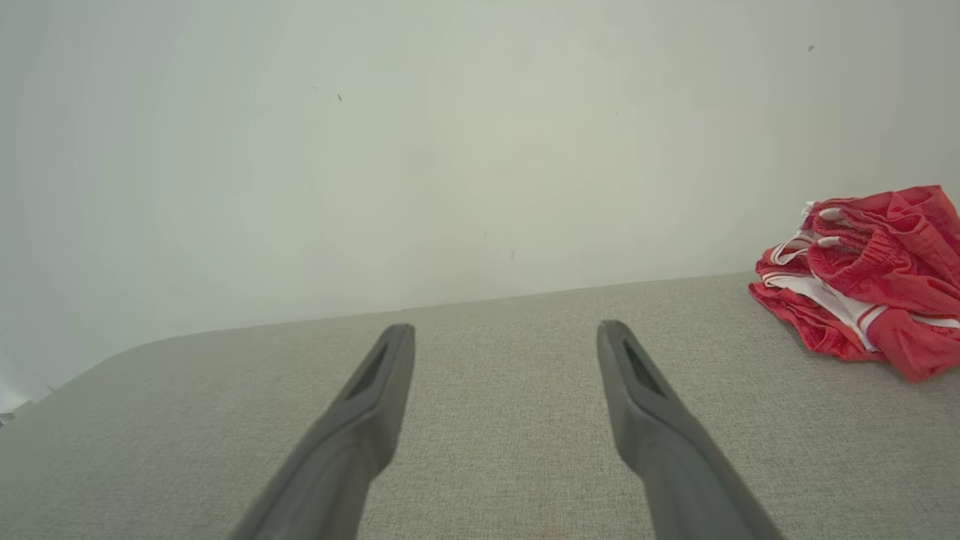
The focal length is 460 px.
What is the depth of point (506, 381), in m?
0.349
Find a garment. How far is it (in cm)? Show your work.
Location: (924, 279)
Edges: (927, 186), (938, 374)
Span in the image = sqrt((938 - 927)^2 + (374 - 186)^2) = 188 px
Real span: about 11.5 cm
Depth = focal length * real span / span in the image = 460 * 11.5 / 188 = 28.1 cm
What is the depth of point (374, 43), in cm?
54.9
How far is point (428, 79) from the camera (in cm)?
56.0
